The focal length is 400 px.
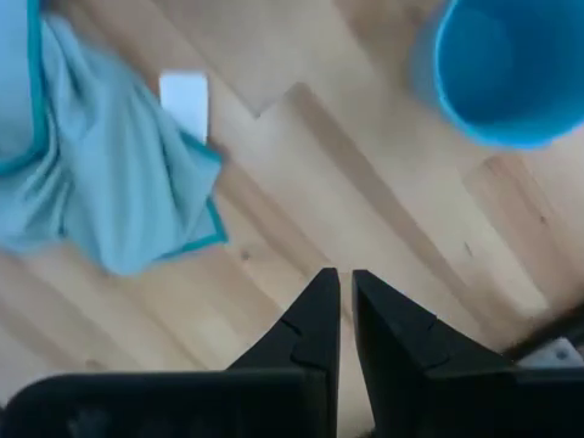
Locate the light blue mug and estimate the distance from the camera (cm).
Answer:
(527, 67), 24.1 cm

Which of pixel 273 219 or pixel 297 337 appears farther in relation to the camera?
pixel 273 219

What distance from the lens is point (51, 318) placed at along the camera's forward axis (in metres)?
0.354

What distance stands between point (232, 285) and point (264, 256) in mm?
38

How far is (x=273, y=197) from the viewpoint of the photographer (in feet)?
0.994

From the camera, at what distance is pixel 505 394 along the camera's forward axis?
37 millimetres

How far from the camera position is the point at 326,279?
0.099 m

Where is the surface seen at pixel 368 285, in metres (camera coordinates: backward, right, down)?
(-0.093, 0.018, 0.016)

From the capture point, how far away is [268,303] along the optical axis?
33.3 cm

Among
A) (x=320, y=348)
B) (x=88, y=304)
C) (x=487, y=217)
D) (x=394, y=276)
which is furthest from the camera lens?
(x=88, y=304)

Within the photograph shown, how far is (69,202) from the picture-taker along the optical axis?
0.973 feet

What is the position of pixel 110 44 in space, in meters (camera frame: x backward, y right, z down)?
(-0.277, -0.124, -0.120)

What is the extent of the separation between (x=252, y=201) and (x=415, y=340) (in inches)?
9.72

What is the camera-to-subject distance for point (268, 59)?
27.2cm

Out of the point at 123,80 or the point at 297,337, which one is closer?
the point at 297,337

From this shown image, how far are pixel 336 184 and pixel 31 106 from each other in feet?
0.684

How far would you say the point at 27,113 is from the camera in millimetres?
264
